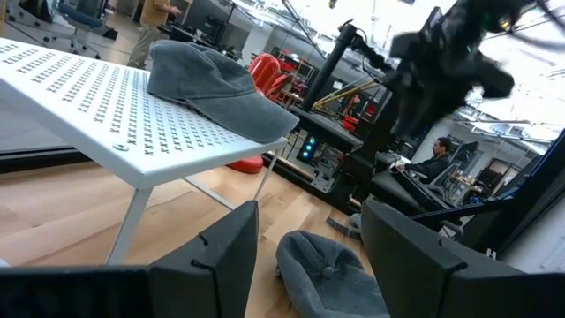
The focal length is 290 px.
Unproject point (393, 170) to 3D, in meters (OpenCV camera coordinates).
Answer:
(0.473, 0.036, 1.248)

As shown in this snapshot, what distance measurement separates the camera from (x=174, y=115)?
0.295 m

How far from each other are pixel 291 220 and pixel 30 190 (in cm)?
40.7

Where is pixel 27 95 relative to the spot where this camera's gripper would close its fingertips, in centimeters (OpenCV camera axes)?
(-17.6, -6.2, 7.3)

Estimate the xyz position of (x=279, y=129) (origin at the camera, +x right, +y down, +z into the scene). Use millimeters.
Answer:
(-7, -42, 373)

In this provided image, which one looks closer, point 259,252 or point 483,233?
point 259,252

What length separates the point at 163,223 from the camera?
14.09 inches

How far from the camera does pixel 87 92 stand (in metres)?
0.237

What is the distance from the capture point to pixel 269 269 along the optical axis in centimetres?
38.9

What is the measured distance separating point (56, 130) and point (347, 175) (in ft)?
2.188

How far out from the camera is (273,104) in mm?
372

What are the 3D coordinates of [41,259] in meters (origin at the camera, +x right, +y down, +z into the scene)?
(-0.217, 0.086, 0.251)

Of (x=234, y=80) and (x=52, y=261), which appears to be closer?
(x=52, y=261)

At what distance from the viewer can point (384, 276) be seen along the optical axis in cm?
8.6

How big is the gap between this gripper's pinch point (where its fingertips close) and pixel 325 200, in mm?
687

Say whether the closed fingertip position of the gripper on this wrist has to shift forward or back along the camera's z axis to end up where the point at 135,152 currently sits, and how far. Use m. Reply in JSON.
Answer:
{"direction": "forward", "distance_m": 0.075}

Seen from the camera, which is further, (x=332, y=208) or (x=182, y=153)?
(x=332, y=208)

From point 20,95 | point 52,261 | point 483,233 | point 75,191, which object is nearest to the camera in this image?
point 20,95

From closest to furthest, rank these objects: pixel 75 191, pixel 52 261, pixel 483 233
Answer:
pixel 52 261
pixel 75 191
pixel 483 233

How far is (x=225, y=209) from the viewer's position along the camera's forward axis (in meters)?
0.479

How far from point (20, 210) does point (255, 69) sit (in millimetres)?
432

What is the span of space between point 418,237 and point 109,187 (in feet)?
1.338

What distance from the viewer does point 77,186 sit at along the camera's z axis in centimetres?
35.5

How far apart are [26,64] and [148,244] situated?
7.88 inches

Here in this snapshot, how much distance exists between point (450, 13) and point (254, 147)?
300 millimetres

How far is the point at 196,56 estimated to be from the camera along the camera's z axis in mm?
326

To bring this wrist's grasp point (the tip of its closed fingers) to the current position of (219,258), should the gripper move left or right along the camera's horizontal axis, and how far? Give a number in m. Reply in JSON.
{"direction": "left", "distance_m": 0.025}
